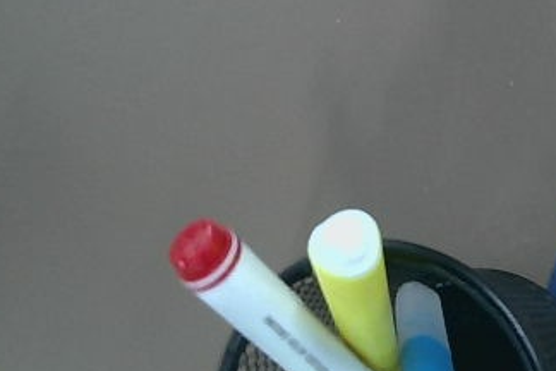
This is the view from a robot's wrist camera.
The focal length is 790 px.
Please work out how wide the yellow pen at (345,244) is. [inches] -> 0.5 in
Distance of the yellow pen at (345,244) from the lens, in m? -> 0.175 m
